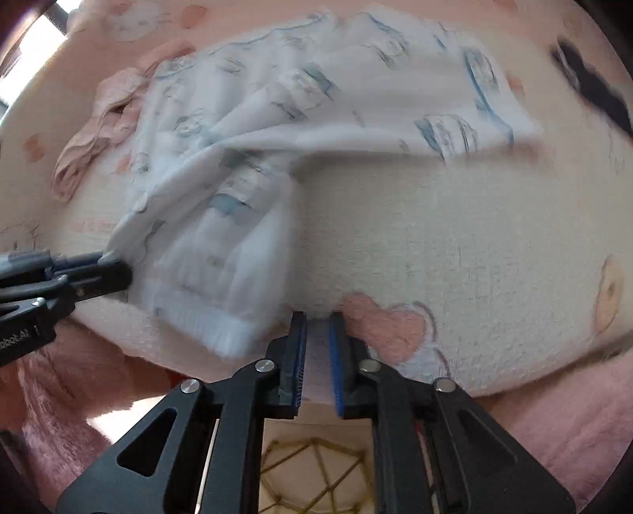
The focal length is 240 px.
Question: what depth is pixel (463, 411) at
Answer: Approx. 61 millimeters.

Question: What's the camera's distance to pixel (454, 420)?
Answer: Approx. 58 millimeters.

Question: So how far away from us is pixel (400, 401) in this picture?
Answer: Approx. 68 millimeters.

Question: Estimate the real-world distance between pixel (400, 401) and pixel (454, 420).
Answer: Approx. 21 millimeters.

